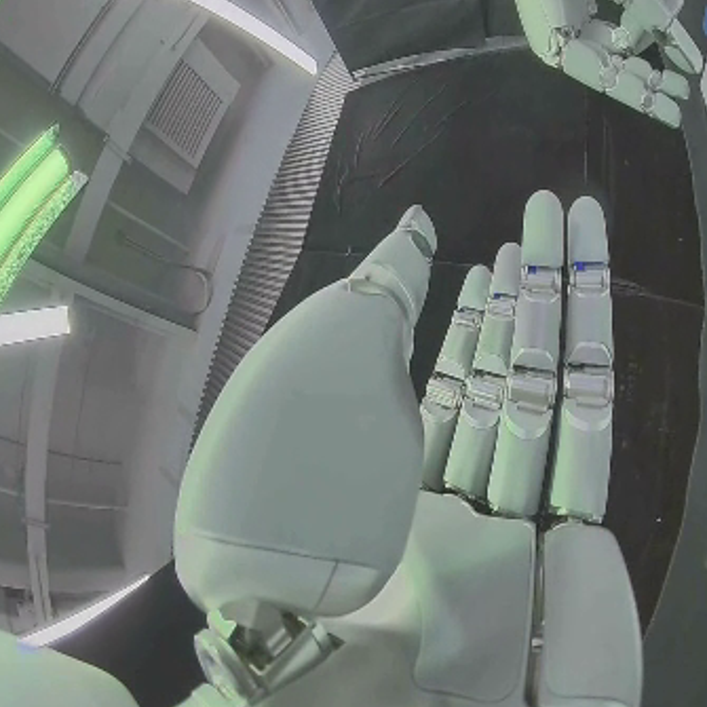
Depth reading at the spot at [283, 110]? around 1.59m
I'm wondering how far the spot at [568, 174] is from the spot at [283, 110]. around 1.73m
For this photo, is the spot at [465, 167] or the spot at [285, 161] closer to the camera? the spot at [465, 167]
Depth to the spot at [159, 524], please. around 1.41m
